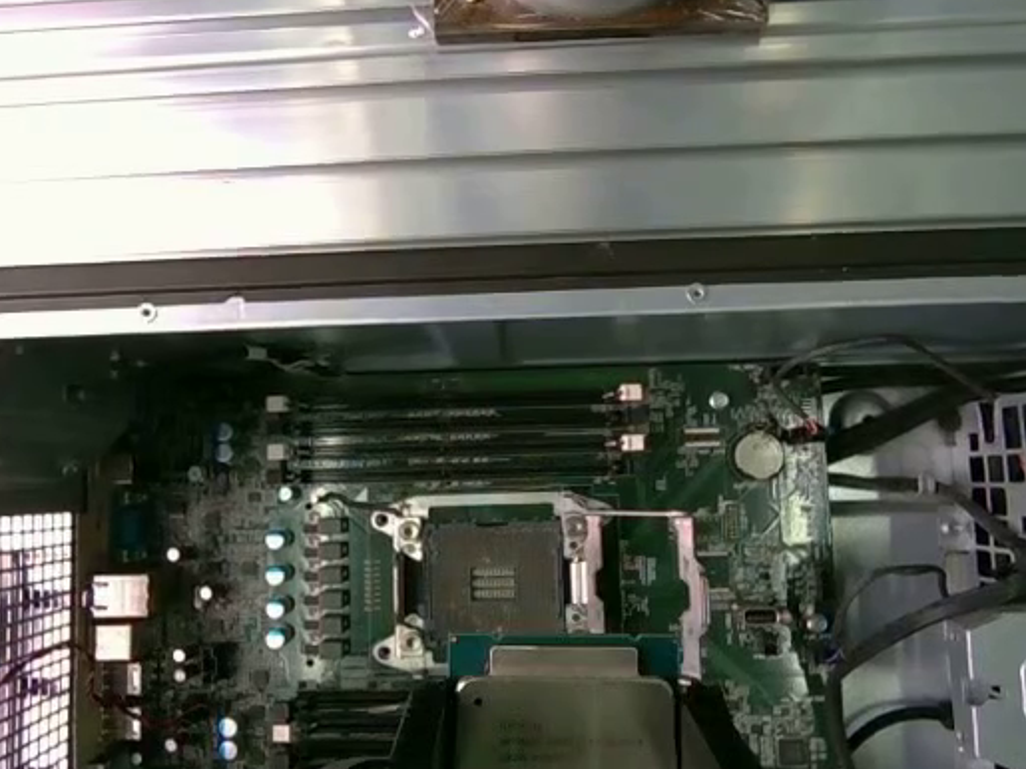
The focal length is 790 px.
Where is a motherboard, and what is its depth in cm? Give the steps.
Location: (321, 532)
Edge pixels: (92, 584), (829, 568)
Apparent span = √((829 - 92)² + (584 - 568)²) = 737 px
Actual span ≈ 30.2 cm
Distance from the camera = focal length × actual span / apparent span = 790 × 30.2 / 737 = 32.4 cm
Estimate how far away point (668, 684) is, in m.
0.148
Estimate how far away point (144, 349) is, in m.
0.282
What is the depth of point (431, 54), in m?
0.385
